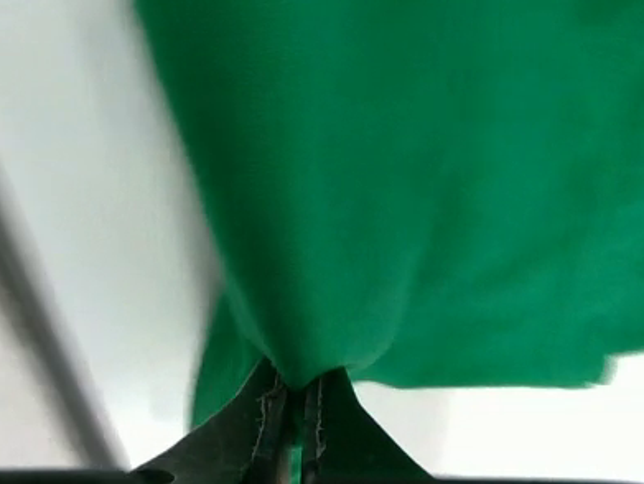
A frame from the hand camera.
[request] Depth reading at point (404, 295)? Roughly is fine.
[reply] 22 centimetres
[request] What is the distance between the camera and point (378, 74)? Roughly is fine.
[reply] 18 centimetres
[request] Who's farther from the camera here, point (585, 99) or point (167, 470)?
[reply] point (585, 99)
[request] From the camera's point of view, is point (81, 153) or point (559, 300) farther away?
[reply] point (559, 300)
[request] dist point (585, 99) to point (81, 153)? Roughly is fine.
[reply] 15 centimetres
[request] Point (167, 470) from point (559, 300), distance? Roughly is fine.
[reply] 19 centimetres
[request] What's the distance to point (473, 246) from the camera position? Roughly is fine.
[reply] 21 centimetres
